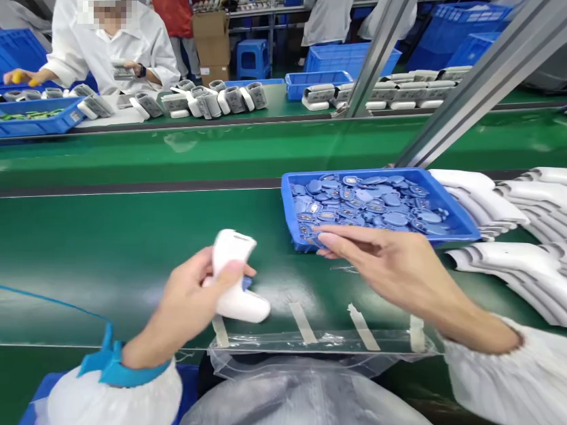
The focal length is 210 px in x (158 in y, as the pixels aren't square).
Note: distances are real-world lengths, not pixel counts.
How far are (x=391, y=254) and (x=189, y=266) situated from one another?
194mm

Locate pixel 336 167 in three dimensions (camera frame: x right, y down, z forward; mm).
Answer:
(236, -282, 1054)

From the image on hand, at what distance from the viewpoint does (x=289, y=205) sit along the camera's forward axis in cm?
34.5

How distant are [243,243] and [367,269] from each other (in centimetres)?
12.2

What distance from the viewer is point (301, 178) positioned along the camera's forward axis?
1.306ft

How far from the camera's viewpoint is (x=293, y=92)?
723mm

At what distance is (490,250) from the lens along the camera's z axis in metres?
0.348

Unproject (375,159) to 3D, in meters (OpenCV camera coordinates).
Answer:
(0.403, -0.322, 1.062)

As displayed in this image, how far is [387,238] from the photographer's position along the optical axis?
21.2 centimetres

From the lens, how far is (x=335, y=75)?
79.3 cm

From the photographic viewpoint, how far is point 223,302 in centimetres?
24.2

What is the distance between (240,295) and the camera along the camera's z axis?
9.67 inches

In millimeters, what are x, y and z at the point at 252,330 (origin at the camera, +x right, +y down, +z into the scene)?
(-44, 215, 285)

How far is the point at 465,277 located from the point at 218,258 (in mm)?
381

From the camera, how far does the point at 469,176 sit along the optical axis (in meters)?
0.422
